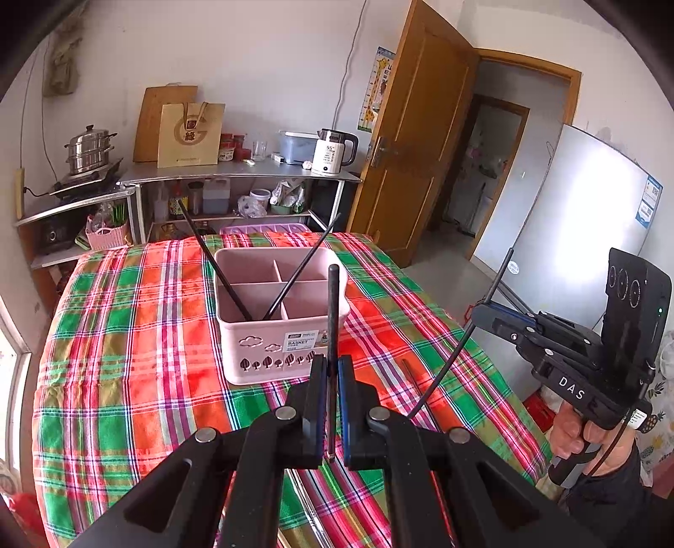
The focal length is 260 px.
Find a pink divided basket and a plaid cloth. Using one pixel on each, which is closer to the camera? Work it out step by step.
Pink divided basket: pixel (277, 349), depth ≈ 28.8 cm
Plaid cloth: pixel (132, 377), depth ≈ 24.8 cm
Comparison: 24.8 < 28.8
Closer to the camera: plaid cloth
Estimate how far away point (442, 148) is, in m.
1.485
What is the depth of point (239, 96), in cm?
106.5
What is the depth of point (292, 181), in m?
1.313
